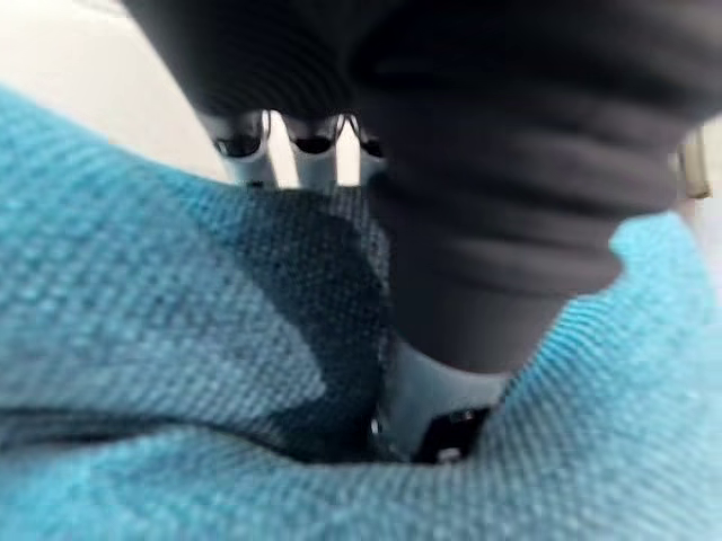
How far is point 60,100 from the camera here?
0.544 ft

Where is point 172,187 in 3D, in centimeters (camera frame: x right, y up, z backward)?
(-4.6, 2.2, -7.9)

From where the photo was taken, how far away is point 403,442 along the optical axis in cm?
8.5

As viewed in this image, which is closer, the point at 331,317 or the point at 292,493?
the point at 292,493

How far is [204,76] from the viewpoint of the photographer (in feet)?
0.238

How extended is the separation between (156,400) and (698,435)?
0.112m

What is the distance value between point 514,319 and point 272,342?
0.055 meters

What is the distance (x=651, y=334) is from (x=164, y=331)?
115 millimetres

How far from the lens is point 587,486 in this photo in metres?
0.061

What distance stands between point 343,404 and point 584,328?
6.5 cm

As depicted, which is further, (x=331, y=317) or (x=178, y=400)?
(x=331, y=317)

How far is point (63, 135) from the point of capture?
61mm

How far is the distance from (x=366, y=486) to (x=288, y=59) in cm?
8.3

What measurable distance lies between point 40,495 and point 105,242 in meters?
0.044

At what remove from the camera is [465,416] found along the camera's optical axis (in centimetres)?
7.5

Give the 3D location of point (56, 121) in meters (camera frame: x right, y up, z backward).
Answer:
(-0.057, 0.029, -0.061)

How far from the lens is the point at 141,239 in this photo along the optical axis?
0.221ft

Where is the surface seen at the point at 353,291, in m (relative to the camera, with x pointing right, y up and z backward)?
(-0.005, -0.003, -0.099)

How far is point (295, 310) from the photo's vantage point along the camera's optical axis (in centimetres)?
8.9

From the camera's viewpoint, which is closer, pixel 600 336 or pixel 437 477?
pixel 437 477

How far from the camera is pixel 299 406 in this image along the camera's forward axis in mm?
86
